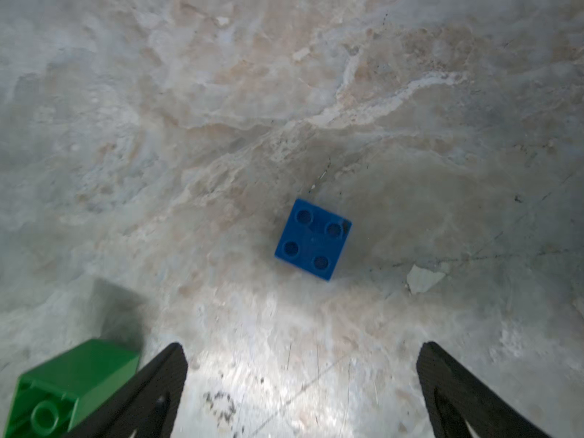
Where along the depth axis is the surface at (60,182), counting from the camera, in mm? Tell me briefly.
From the lens, the surface at (60,182) is about 163 millimeters away.
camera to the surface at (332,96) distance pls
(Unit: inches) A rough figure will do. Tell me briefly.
Along the camera's viewing axis, the surface at (332,96) is 6 inches out.
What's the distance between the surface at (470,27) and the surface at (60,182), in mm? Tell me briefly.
Straight-line distance, the surface at (470,27) to the surface at (60,182): 272 millimeters.
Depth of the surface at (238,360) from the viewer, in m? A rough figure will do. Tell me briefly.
The distance from the camera to the surface at (238,360) is 0.15 meters.
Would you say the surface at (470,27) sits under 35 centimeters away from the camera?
Yep.
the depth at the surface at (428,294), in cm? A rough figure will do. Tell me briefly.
In camera coordinates, the surface at (428,294) has a depth of 14 centimeters.
